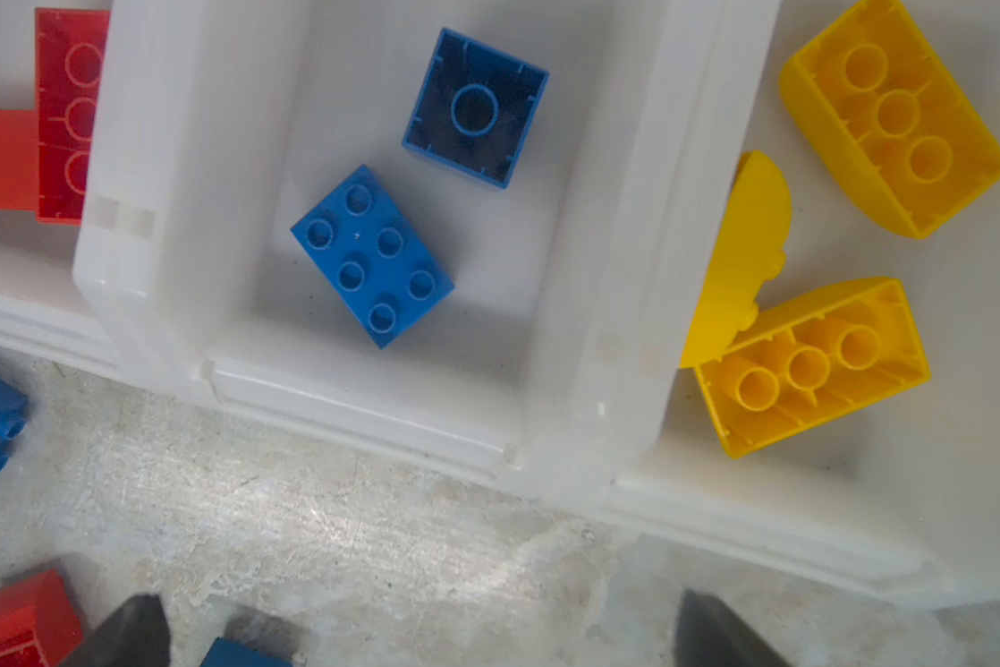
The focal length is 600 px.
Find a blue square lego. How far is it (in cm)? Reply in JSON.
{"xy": [481, 89], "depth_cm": 16.8}
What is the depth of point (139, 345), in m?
0.164
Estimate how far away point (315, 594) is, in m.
0.233
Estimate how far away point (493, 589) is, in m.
0.228
